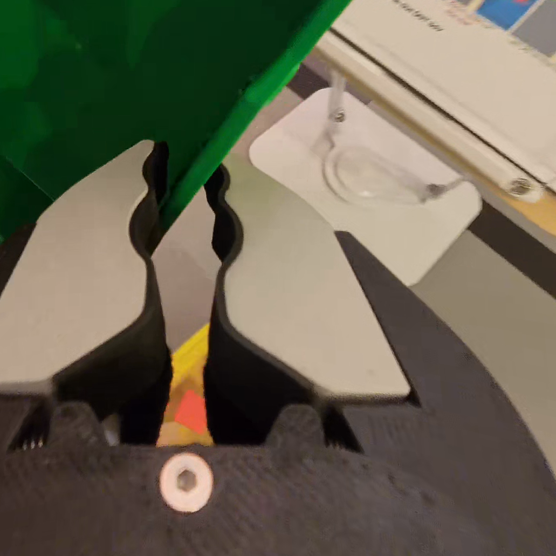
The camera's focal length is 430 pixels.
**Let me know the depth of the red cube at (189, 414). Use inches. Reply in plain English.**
From where the picture was taken, the red cube at (189, 414) is about 15 in away.

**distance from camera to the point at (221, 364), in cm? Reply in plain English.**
The z-distance from the camera to the point at (221, 364) is 8 cm.

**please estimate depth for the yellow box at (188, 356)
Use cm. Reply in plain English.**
In this image, the depth of the yellow box at (188, 356) is roughly 36 cm.

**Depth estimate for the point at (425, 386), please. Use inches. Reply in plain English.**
The camera sees the point at (425, 386) at a depth of 3 in.

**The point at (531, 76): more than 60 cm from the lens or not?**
no

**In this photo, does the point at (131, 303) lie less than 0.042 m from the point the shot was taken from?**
no

